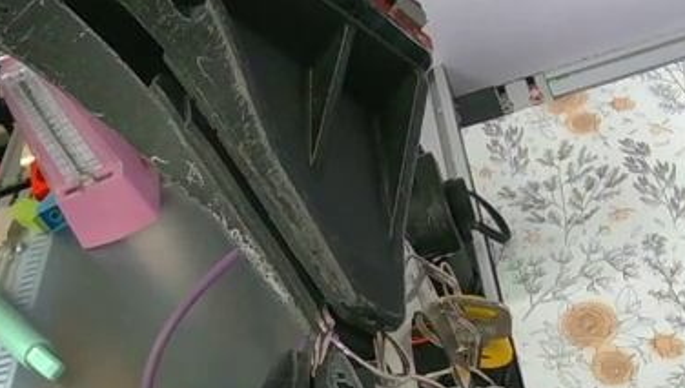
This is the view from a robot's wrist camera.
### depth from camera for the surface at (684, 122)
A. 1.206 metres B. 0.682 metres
B

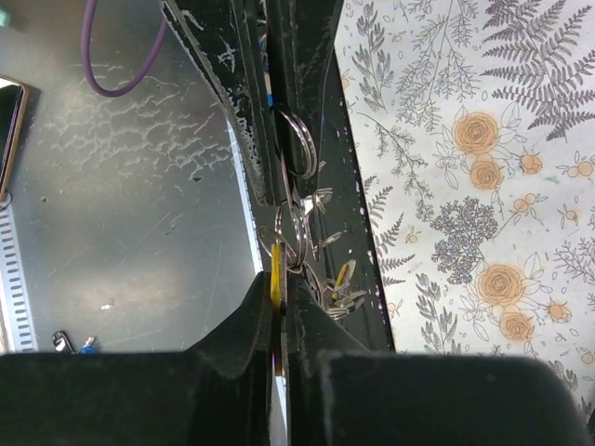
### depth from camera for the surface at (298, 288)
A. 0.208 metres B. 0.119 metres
B

